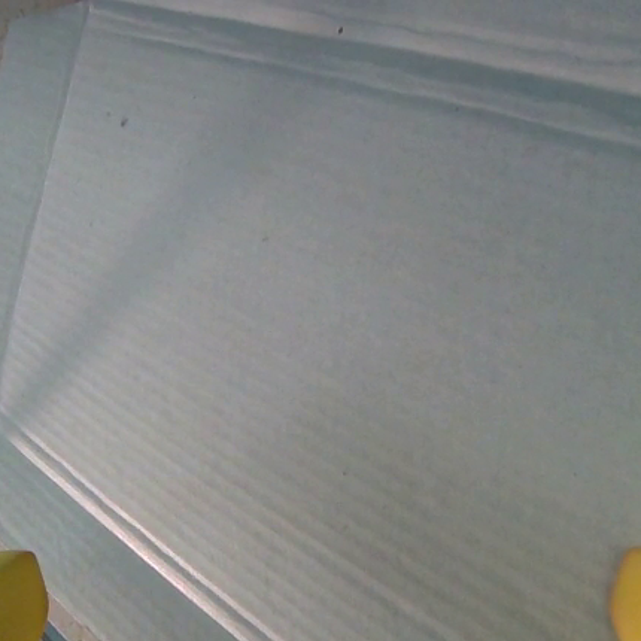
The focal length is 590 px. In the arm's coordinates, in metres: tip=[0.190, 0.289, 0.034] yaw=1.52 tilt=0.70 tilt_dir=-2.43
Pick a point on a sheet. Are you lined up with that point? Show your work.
Sheet: at (364, 328)
Going straight down, the gripper lands at: (395, 540)
Error right in the picture ~ -0.005 m
Error up in the picture ~ 0.043 m
Picture right, in the arm's axes = (cos(yaw), sin(yaw)) = (cos(1.52), sin(1.52)) = (0.051, 0.999)
Picture up, in the arm's axes = (-sin(yaw), cos(yaw)) = (-0.999, 0.051)
Move = error right * picture right + error up * picture up = -0.005 * (0.051, 0.999) + 0.043 * (-0.999, 0.051) = (-0.043, -0.003) m
New position = tip + move = (0.190, 0.289) + (-0.043, -0.003) = (0.147, 0.286) m
Distance to move = sqrt((-0.043)**2 + (-0.003)**2) = 0.043 m
Lined up (within 0.02 m)? 0.043 >= 0.02, so no
